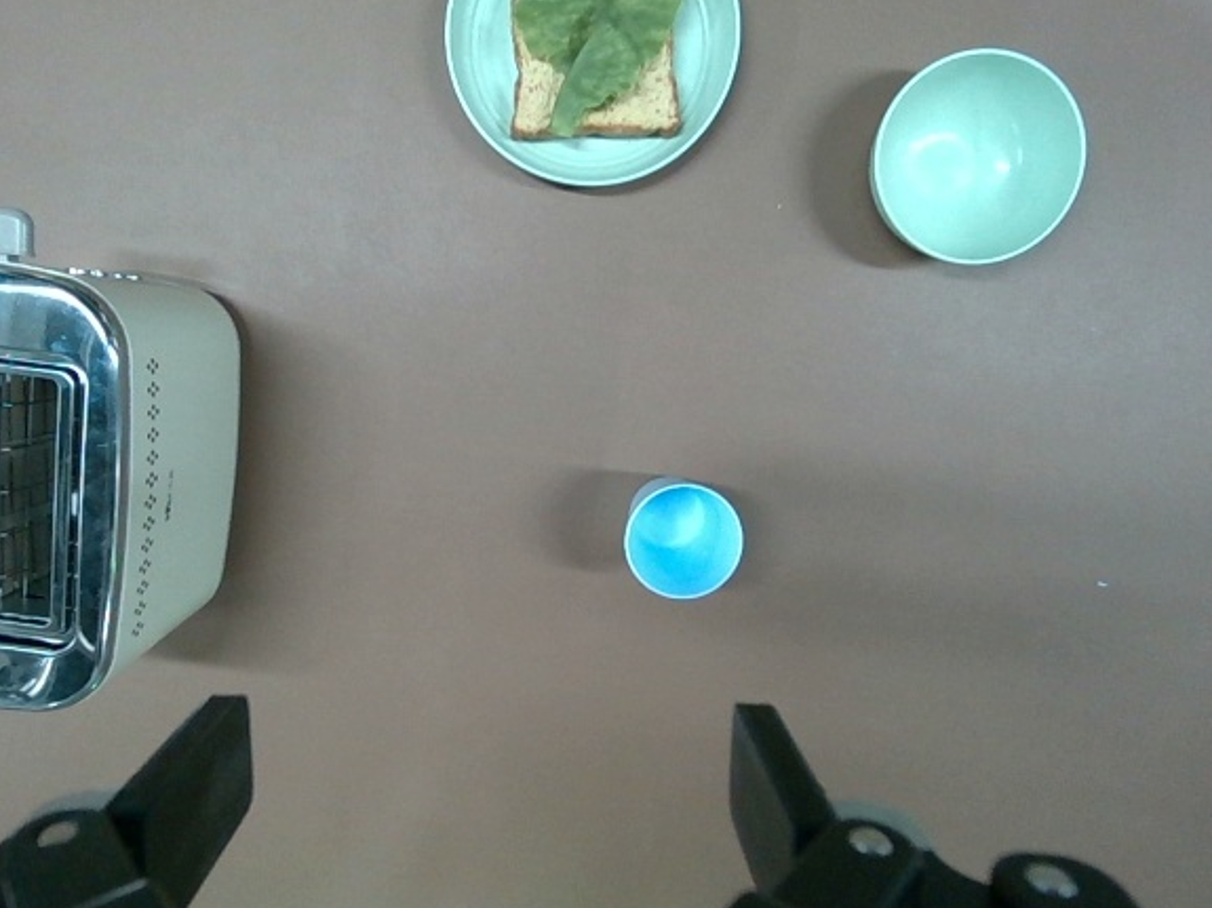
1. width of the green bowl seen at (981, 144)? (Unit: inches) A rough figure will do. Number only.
5
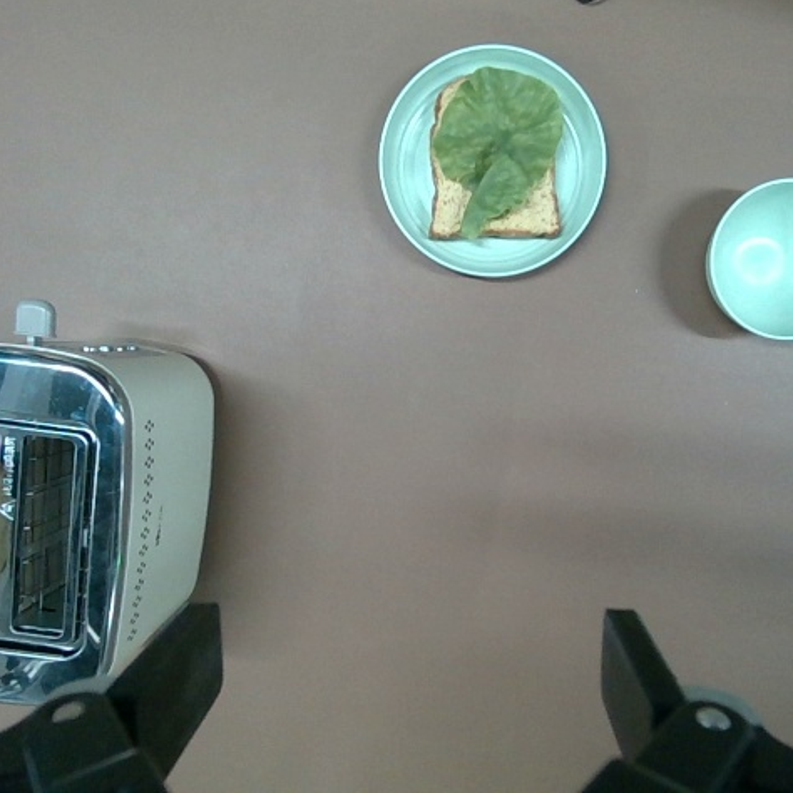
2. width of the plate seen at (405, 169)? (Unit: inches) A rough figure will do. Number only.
8
